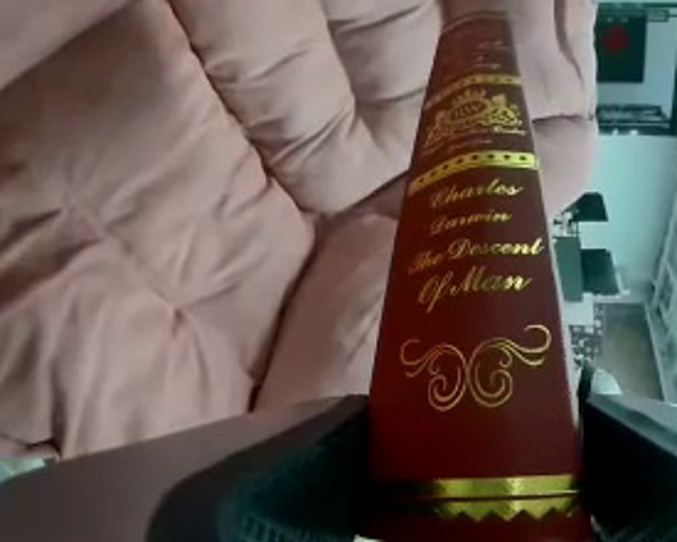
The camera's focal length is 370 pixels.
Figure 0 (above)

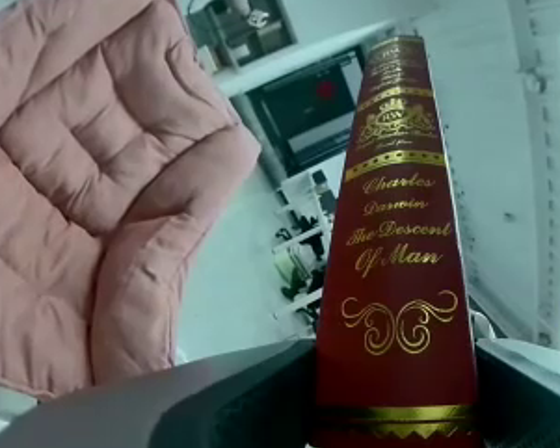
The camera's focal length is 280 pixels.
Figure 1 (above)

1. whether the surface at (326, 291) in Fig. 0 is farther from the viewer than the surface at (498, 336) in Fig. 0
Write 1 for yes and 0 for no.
1
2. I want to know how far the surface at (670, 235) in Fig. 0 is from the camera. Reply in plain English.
The surface at (670, 235) in Fig. 0 has a depth from the camera of 136.0 in.
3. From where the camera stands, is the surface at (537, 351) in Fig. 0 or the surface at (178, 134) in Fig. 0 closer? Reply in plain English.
In the comparison between the surface at (537, 351) in Fig. 0 and the surface at (178, 134) in Fig. 0, the closer to the camera is the surface at (537, 351) in Fig. 0.
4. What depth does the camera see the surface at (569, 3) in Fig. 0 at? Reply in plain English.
The z-distance from the camera to the surface at (569, 3) in Fig. 0 is 12.0 in.
